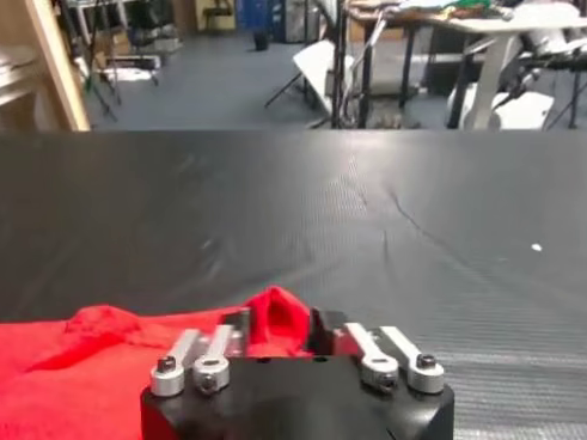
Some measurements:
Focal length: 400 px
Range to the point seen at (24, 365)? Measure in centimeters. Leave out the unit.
19.7

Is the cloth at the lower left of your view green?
No, that cloth is red.

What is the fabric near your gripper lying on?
The fabric is lying on a black, slightly wrinkled surface.

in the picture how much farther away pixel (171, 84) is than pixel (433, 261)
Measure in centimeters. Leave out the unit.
358.7

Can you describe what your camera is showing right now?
My gripper is at a piece of red fabric on a dark surface, with a cluttered room of tables and equipment in the background.

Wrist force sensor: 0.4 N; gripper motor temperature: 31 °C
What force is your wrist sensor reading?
My wrist force sensor reads 0.4 N.

